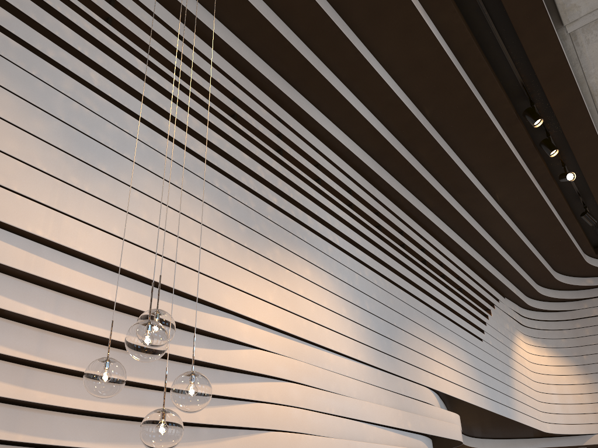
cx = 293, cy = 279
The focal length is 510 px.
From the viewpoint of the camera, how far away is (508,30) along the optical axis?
525cm

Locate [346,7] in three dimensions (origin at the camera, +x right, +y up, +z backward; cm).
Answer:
(48, 245, -463)

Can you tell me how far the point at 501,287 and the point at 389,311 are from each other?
4577 mm

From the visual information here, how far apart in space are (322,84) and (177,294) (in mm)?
2838

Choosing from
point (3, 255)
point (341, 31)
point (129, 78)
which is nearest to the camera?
point (3, 255)

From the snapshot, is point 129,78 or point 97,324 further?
point 129,78

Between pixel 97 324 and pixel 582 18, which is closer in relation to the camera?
pixel 97 324

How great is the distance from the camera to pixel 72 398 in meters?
2.73

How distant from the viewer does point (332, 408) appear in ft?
13.2

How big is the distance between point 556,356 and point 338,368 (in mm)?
7260

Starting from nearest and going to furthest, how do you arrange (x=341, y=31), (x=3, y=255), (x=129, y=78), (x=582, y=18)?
(x=3, y=255) → (x=129, y=78) → (x=341, y=31) → (x=582, y=18)

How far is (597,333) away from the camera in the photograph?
9835 mm

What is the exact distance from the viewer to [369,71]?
200 inches

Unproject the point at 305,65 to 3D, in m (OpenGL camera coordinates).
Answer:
(0.12, 1.98, -4.76)

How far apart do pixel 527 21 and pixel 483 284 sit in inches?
177

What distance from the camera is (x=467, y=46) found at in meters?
5.26

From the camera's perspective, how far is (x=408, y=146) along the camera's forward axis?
6.11 m

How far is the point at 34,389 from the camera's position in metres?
2.58

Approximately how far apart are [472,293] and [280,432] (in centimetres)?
535

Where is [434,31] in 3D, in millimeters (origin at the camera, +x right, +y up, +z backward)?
(1346, 2366, -4909)

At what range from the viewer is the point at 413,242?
6765 millimetres

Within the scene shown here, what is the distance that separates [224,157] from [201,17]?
1.18 meters
